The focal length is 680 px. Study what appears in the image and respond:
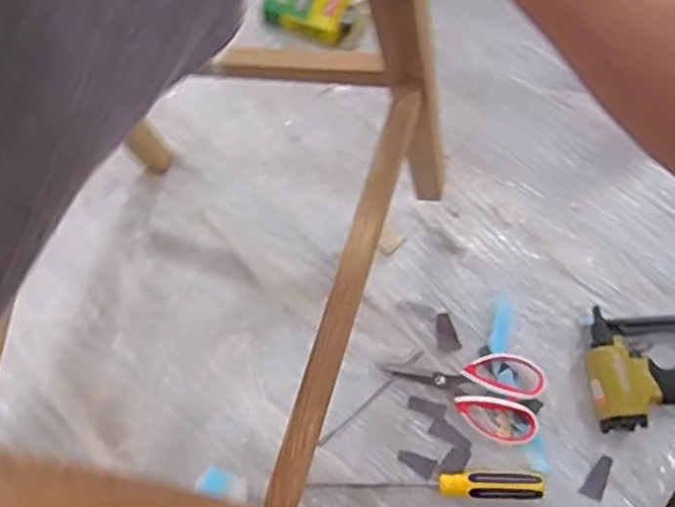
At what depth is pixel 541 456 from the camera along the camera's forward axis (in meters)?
0.789

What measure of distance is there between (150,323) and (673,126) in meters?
0.618

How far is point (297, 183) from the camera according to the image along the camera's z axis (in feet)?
2.918

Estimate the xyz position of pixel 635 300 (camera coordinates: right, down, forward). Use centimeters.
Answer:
(36.4, 5.7, 85.8)

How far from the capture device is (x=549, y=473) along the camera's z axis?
78.4cm

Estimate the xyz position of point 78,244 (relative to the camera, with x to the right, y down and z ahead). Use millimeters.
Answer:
(-317, -11, 824)

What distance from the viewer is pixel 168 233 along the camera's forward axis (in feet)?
2.788

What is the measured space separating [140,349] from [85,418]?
9.7 cm

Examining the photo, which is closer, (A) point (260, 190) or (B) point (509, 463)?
(B) point (509, 463)

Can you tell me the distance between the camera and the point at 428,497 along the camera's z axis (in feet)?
2.524

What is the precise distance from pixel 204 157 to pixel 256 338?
251 millimetres

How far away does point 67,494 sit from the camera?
20.4 cm

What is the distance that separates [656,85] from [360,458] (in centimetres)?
55.0

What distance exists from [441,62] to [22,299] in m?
0.628

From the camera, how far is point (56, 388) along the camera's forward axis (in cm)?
76.9

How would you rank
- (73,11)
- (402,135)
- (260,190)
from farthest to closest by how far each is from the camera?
(260,190)
(402,135)
(73,11)

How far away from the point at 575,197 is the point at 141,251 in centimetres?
55.7

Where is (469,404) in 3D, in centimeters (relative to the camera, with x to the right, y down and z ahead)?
(15.2, 17.5, 79.9)

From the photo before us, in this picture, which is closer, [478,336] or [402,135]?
[402,135]

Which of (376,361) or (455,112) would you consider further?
(455,112)

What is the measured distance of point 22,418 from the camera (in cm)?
76.5

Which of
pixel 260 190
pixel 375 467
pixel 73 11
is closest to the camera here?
pixel 73 11

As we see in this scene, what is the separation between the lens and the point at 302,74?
62.0 centimetres
